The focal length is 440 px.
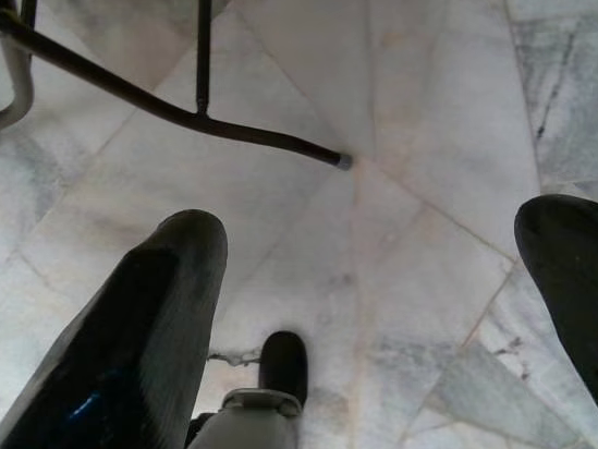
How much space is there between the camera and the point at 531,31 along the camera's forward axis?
0.751 meters

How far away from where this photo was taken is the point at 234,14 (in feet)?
2.528

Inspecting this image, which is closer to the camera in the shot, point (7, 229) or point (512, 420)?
point (512, 420)

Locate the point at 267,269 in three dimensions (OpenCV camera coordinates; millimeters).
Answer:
(-49, 71, 686)

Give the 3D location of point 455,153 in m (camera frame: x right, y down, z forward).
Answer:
(0.257, -0.116, 0.708)

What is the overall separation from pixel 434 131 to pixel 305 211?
0.252 m

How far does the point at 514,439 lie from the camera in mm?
623

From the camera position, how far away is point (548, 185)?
0.695 metres

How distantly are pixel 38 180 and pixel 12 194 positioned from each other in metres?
0.048

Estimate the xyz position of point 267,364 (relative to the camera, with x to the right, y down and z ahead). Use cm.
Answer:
(-4.5, 20.2, 63.5)

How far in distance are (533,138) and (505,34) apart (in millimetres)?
197

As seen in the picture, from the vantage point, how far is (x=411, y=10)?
76.2 cm

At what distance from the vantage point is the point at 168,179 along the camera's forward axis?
0.721 m

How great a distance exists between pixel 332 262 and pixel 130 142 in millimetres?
390

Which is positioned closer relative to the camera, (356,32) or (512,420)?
(512,420)

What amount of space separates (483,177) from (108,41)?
678 millimetres

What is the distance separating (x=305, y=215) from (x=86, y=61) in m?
0.364

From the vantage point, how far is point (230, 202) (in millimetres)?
707

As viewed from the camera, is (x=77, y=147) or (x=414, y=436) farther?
(x=77, y=147)

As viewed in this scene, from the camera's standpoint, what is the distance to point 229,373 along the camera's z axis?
662 millimetres

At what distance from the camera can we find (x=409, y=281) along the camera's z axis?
2.194 ft
